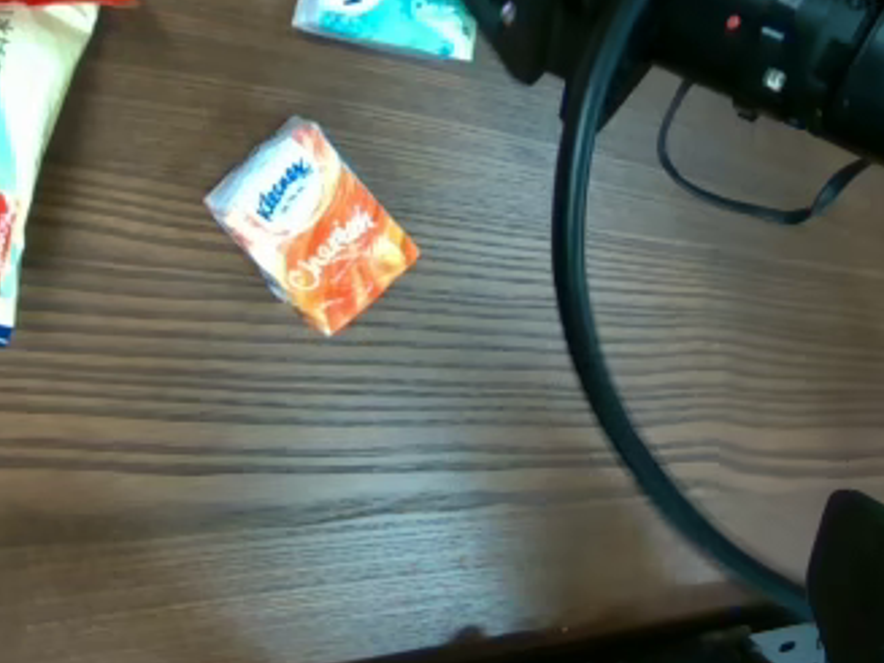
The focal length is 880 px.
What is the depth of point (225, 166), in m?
0.34
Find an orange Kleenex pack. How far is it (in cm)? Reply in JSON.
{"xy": [293, 204], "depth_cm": 32.9}
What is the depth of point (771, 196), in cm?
49.5
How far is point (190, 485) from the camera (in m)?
0.36
